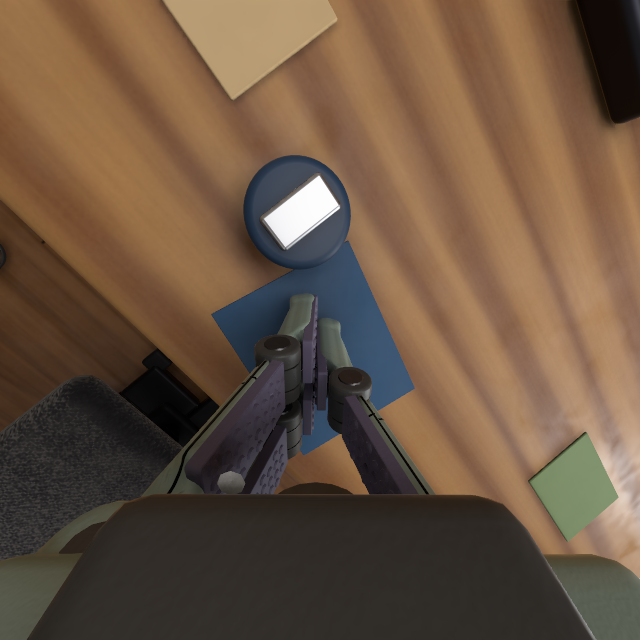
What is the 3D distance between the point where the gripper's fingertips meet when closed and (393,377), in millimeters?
63

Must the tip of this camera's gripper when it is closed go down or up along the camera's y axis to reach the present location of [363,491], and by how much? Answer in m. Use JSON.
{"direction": "down", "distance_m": 0.100}

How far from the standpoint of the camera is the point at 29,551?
0.405m

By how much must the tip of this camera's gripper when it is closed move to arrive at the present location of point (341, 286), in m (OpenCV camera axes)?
(0.014, -0.032, 0.017)

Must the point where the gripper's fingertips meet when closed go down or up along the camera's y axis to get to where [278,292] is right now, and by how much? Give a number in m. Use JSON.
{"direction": "up", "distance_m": 0.028}

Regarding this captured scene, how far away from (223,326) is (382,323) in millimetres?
87

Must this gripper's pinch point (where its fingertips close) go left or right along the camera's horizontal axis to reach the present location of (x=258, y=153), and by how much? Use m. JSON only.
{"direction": "left", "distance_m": 0.026}

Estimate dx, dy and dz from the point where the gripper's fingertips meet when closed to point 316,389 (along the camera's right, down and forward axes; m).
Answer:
(0.001, 0.013, -0.026)

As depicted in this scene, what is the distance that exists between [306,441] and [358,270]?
104 millimetres

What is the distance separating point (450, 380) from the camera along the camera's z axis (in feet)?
0.585

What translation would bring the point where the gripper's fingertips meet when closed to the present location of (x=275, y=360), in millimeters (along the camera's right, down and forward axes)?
(-11, -2, -50)

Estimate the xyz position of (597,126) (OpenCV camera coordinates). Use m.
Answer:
(0.163, -0.114, 0.162)

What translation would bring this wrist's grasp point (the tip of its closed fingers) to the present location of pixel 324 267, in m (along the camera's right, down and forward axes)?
(0.005, -0.041, 0.013)

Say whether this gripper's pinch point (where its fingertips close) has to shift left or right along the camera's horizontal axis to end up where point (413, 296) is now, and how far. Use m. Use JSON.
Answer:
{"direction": "right", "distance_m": 0.057}

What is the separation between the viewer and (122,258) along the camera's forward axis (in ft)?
0.412

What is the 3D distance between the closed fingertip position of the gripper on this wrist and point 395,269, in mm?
65

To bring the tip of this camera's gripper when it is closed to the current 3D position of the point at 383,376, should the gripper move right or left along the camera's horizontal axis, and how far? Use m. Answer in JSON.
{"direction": "right", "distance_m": 0.041}

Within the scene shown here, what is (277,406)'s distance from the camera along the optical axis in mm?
82

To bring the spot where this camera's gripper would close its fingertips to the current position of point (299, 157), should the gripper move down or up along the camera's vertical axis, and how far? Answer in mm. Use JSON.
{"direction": "up", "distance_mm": 76}

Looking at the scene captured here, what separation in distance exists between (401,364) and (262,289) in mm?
93
